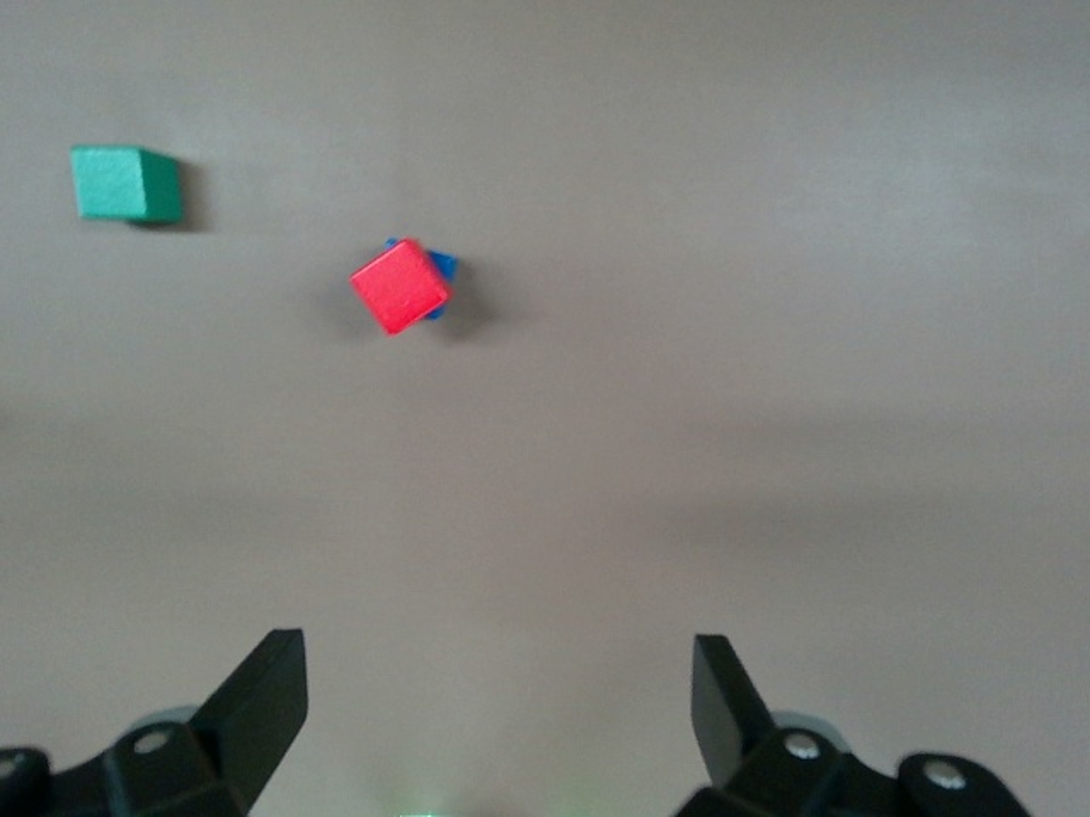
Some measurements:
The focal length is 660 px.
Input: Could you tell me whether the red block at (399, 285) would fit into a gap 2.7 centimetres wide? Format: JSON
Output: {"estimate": false}
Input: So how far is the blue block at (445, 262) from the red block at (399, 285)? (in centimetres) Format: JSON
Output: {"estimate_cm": 6.3}
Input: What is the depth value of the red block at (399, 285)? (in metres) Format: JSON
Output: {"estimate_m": 0.450}
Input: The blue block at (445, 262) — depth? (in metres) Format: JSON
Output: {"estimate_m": 0.502}
